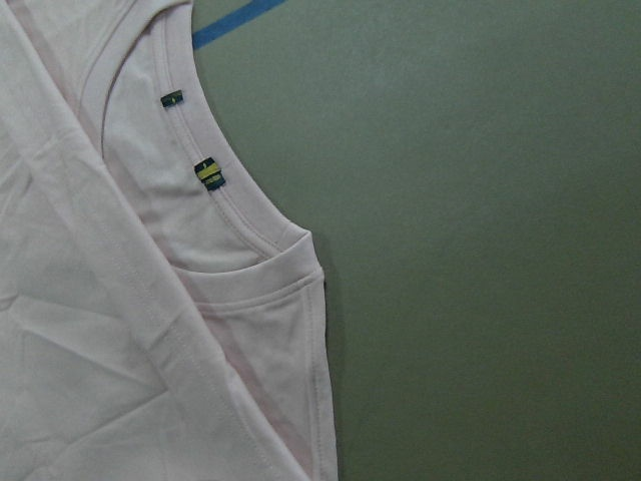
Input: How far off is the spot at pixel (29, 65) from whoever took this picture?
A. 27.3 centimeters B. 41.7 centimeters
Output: A
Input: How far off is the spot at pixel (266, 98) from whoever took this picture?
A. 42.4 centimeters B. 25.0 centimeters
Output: B
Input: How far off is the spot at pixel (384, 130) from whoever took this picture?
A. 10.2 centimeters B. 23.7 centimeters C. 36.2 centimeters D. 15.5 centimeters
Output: B
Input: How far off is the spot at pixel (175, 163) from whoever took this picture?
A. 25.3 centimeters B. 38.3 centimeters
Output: A
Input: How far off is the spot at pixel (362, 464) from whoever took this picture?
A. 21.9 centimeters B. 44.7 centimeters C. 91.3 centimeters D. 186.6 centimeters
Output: A
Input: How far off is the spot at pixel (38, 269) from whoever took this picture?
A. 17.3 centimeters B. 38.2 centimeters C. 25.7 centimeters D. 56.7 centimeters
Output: C
